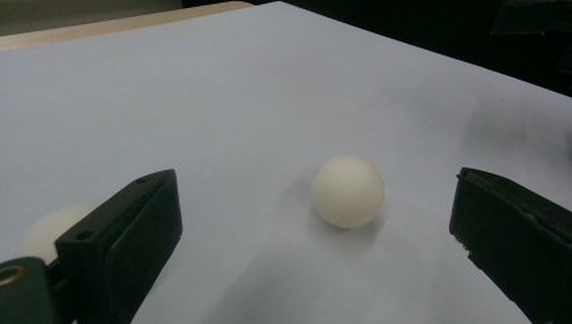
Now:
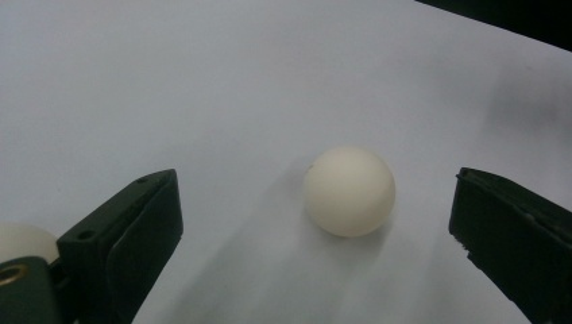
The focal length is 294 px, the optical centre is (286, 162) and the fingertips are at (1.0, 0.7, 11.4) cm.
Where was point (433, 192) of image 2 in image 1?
[420, 198]
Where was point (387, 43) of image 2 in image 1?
[379, 78]
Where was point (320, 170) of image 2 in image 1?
[326, 174]
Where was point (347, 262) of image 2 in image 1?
[349, 251]
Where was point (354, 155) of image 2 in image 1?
[353, 162]
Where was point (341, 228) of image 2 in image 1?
[343, 219]
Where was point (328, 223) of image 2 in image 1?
[332, 215]
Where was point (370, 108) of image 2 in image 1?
[364, 131]
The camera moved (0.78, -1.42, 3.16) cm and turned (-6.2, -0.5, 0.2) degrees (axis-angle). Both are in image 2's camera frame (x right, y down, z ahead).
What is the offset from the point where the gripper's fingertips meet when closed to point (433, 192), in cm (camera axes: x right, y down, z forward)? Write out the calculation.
In image 1: (420, 198)
Lens distortion: small
With the camera's turn undone = (420, 198) rotated by (6.2, 0.5, -0.2) degrees = (422, 166)
Parallax in y = 166 - 192 = -26 px
Pixels from centre = 166 - 162 = 4 px
Depth = (focal length * move down - pixels from centre * move ahead) / parallax = (294 * (-1.42) - 4 * 3.16) / (-26) = (-417.48 - 12.64) / (-26) = -430.12 / (-26) = 16.5 cm
Right of the camera = (x - centre x) * depth / focal length = (433 - 286) * 16.5 / 294 = 8.2 cm
Down from the camera = (y - centre y) * depth / focal length = (192 - 162) * 16.5 / 294 = 1.7 cm
From the fingertips = (right, down, depth) - fingertips = (8.2, 1.7, 16.5) - (1.0, 0.7, 11.4) = (7.2, 1.0, 5.1) cm
Would closing now pinch that exact spot? no
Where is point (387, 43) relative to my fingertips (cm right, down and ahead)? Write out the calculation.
In image 1: (379, 78)
Lens distortion: small
With the camera's turn undone = (379, 78) rotated by (6.2, 0.5, -0.2) degrees = (385, 42)
Parallax in x = 385 - 387 = -2 px, too small to triangulate
Depth: about 28.4 cm
Right of the camera = (x - centre x) * depth / focal length = (387 - 286) * 28.4 / 294 = 9.8 cm
Down from the camera = (y - centre y) * depth / focal length = (43 - 162) * 28.4 / 294 = -11.5 cm
From the fingertips = (right, down, depth) - fingertips = (9.8, -11.5, 28.4) - (1.0, 0.7, 11.4) = (8.8, -12.2, 17.0) cm
Would closing now pinch that exact spot? no
